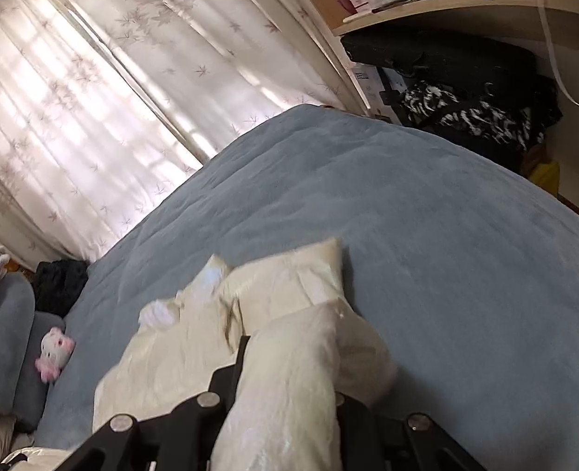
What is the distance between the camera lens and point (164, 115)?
1238 mm

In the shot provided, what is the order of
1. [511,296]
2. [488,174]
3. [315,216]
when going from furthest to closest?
[315,216] > [488,174] > [511,296]

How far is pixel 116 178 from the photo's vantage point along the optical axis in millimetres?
1309

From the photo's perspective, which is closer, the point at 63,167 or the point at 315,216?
the point at 315,216

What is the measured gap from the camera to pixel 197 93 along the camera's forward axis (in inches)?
47.15

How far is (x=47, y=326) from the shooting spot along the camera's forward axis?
90.6cm

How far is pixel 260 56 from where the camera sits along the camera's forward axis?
1112 millimetres

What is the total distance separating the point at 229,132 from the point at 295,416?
1.45 meters

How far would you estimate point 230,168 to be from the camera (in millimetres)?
1058

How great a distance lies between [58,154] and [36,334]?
942mm

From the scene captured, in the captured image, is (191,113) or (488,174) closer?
(488,174)

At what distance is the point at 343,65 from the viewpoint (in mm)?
1180

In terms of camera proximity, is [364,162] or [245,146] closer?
[364,162]

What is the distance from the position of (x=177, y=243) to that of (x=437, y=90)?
3.137ft

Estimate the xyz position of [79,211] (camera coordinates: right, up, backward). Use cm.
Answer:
(-119.9, 17.6, -131.5)

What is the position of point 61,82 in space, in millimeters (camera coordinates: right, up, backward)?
(-1129, 842, -943)

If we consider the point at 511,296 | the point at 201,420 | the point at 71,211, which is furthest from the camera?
the point at 71,211

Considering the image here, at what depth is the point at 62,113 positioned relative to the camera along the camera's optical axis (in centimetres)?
102.7

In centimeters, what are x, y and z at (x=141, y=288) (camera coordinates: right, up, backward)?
(-45.1, -15.3, -77.3)

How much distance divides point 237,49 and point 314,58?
1.156 ft

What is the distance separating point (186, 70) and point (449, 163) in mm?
1206

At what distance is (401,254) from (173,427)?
35.6 cm

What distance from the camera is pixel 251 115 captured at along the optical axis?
1.33 m
